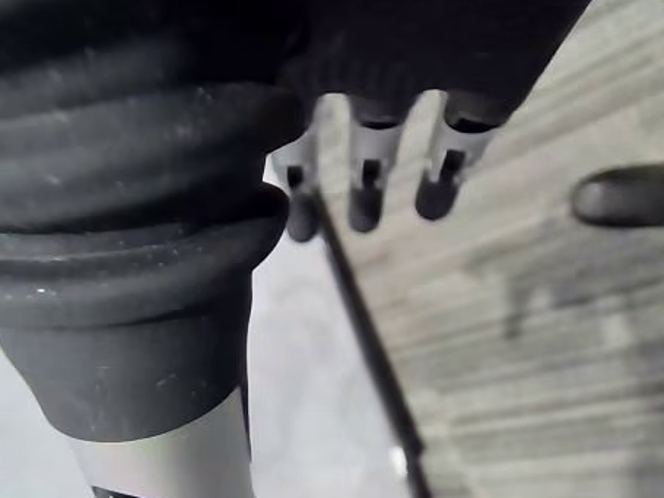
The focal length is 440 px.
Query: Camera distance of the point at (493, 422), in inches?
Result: 23.9 in
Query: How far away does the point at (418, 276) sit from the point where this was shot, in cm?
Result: 64.0 cm
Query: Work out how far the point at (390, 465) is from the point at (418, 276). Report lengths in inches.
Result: 10.7 in
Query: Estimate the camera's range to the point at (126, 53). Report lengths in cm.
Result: 4.4 cm
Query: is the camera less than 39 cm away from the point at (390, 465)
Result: no
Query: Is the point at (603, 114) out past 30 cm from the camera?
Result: yes
